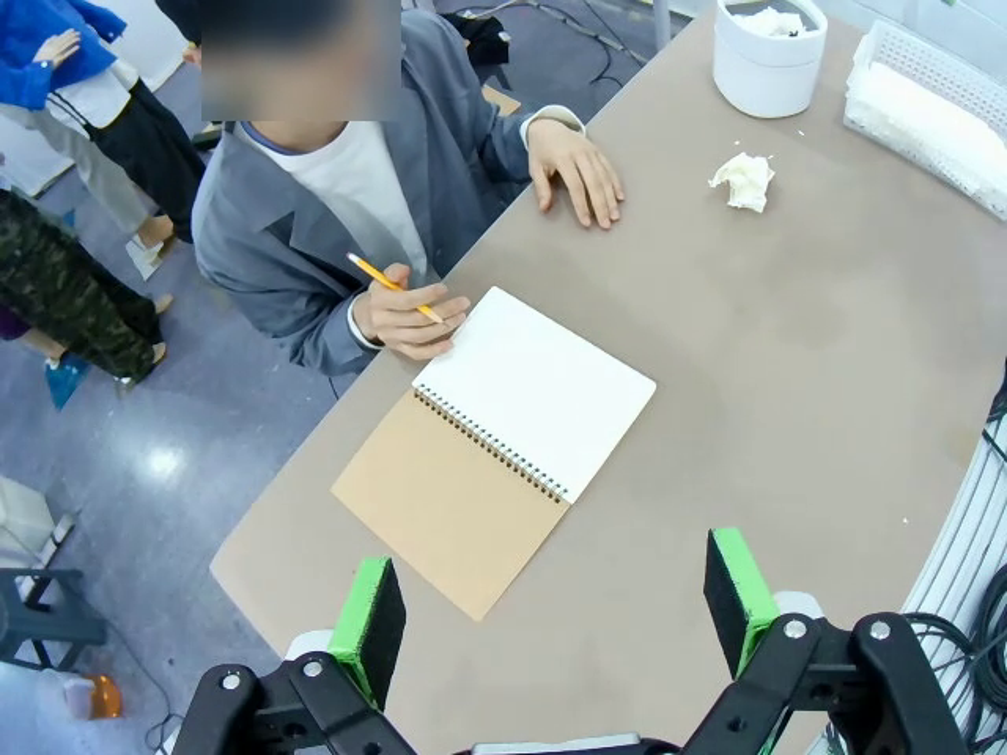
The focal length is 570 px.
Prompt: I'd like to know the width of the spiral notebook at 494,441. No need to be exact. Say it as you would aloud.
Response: eleven inches

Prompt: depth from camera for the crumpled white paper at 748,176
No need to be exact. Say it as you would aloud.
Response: twenty-three inches

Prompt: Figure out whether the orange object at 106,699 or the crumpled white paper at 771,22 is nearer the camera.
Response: the crumpled white paper

